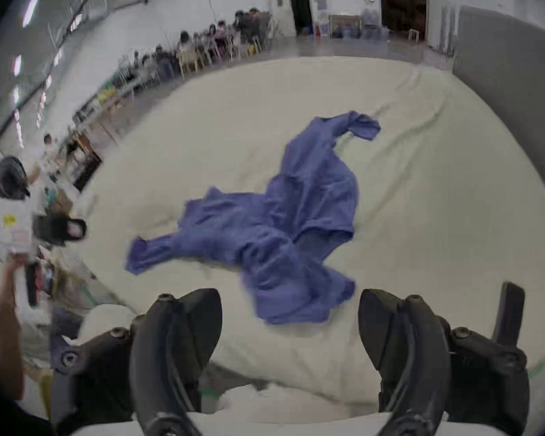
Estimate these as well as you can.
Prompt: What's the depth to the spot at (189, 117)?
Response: 72.4 cm

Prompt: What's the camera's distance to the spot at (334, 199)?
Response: 33.0 cm

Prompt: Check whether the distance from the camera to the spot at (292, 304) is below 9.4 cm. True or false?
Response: false

